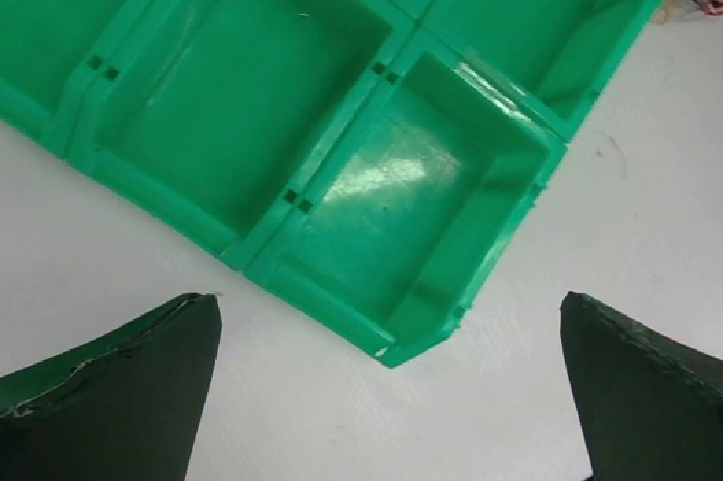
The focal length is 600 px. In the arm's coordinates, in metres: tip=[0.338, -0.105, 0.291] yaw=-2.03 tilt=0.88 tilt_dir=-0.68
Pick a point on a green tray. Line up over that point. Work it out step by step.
Green tray: pixel (314, 67)
Where the gripper would land: (296, 250)
Error right in the image: about 0.013 m
Error up in the image: about 0.125 m
Image right, in the arm's axes = (cos(yaw), sin(yaw)) = (cos(-2.03), sin(-2.03)) = (-0.443, -0.896)
Image up, in the arm's axes = (-sin(yaw), cos(yaw)) = (0.896, -0.443)
Move = error right * image right + error up * image up = 0.013 * (-0.443, -0.896) + 0.125 * (0.896, -0.443) = (0.106, -0.067) m
New position = tip + move = (0.338, -0.105) + (0.106, -0.067) = (0.444, -0.172) m
Distance to move = sqrt(0.106^2 + (-0.067)^2) = 0.125 m
Lined up to begin with (within 0.02 m)? 0.125 >= 0.02, so no
